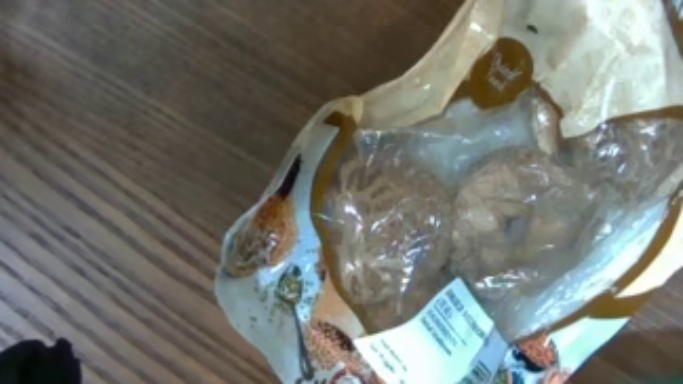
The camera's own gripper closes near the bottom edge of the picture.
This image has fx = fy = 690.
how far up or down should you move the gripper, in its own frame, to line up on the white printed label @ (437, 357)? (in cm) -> down by 7.8 cm
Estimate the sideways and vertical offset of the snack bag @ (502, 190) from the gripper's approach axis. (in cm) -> right by 2.9 cm, then down by 3.0 cm
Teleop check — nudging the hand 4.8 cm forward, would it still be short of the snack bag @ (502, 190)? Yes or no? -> yes
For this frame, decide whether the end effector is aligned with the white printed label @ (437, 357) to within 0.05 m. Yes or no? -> no
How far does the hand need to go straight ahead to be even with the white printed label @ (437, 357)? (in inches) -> approx. 3.4 in
